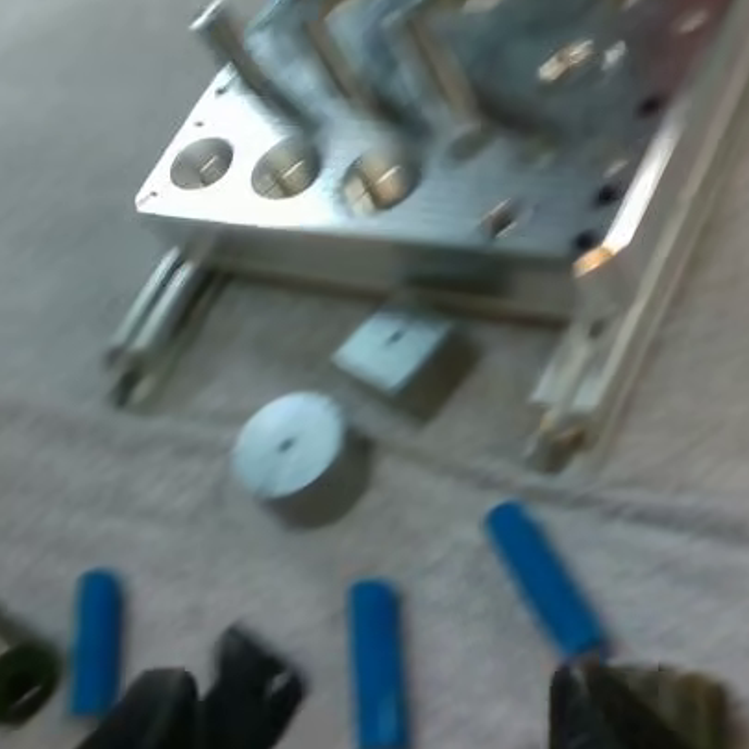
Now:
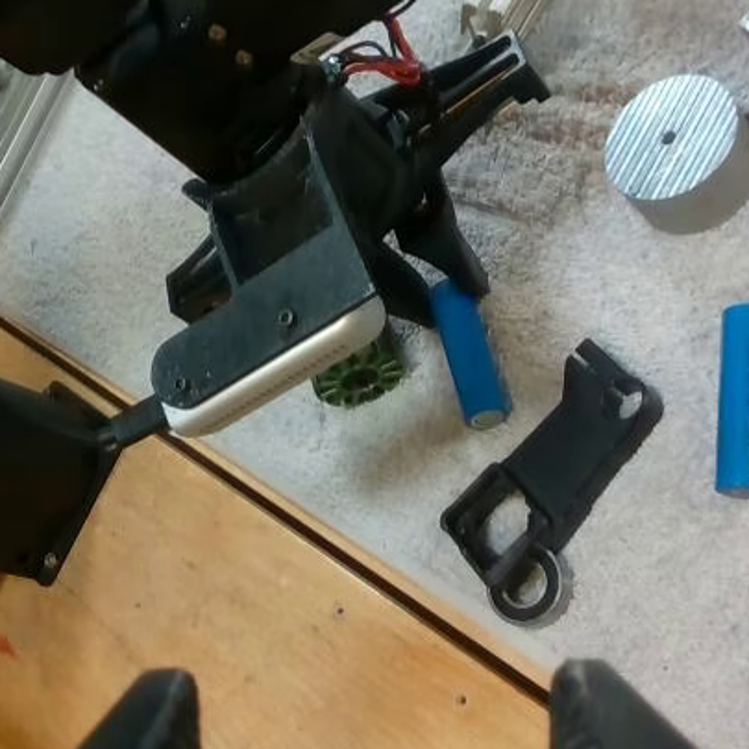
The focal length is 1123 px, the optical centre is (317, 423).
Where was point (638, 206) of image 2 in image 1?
[268, 506]
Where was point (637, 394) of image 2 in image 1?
[284, 674]
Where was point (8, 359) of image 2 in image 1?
out of view
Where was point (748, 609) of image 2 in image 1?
out of view
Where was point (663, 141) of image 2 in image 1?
[281, 449]
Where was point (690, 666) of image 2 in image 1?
out of view
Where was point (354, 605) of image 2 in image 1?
out of view
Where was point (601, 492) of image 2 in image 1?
out of view
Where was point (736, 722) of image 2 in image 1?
out of view
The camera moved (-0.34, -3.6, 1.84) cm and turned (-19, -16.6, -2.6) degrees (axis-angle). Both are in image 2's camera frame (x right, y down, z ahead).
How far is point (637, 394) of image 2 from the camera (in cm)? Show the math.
In image 1: (284, 674)
Lens distortion: small
With the camera's turn undone = (284, 674) rotated by (19, 16.6, 2.6) degrees = (614, 302)
Disparity in y = 302 - 394 = -92 px
Pixels from centre = 302 - 423 = -121 px
Depth = (focal length · move down - pixels from centre · move ahead) / disparity = (1123 · (-3.6) - (-121) · 1.84) / (-92) = (-4042.8 - (-222.64)) / (-92) = -3820.16 / (-92) = 41.5 cm
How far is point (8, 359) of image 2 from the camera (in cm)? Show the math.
In image 1: out of view, so can't triangulate
Estimated depth ≈ 68.9 cm
